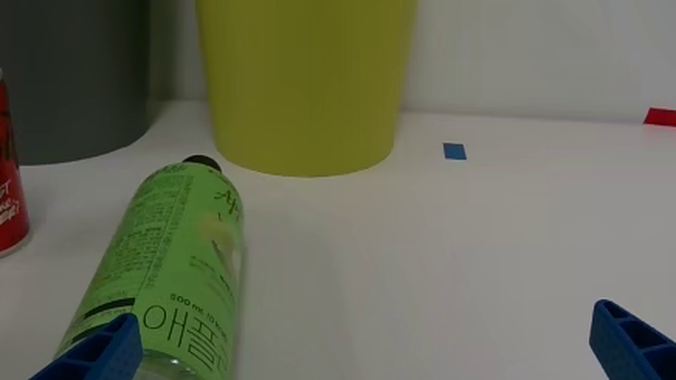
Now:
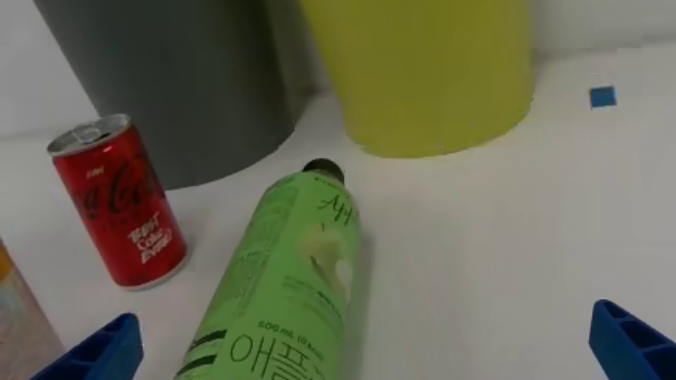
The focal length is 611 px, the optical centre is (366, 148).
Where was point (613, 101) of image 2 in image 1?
[463, 157]
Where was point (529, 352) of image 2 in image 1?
[404, 358]
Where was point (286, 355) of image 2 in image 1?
[198, 330]
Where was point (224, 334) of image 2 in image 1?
[132, 301]
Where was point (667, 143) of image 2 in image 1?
[510, 197]
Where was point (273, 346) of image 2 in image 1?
[186, 319]
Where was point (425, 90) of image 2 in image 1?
[309, 112]
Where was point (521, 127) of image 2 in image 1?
[384, 165]
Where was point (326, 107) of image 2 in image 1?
[185, 114]
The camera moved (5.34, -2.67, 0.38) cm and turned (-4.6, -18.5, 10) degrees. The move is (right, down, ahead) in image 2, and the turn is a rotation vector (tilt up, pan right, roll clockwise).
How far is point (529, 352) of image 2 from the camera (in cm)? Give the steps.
Same point in image 1: (404, 358)
Lens distortion: small
Without the rotation = (404, 358) rotated by (4.6, 18.5, -10) degrees = (644, 291)
Parallax in x = 644 - 529 = 115 px
Pixels from centre = 644 - 366 = 278 px
Depth = (focal length * move right - pixels from centre * move ahead) / parallax = (611 * 5.34 - 278 * 0.38) / 115 = (3262.74 - 105.64) / 115 = 3157.1 / 115 = 27.5 cm
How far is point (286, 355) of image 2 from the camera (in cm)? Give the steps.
Same point in image 1: (198, 330)
Lens distortion: small
Without the rotation = (198, 330) rotated by (4.6, 18.5, -10) degrees = (428, 282)
Parallax in x = 428 - 286 = 142 px
Pixels from centre = 428 - 366 = 62 px
Depth = (focal length * move right - pixels from centre * move ahead) / parallax = (611 * 5.34 - 62 * 0.38) / 142 = (3262.74 - 23.56) / 142 = 3239.18 / 142 = 22.8 cm
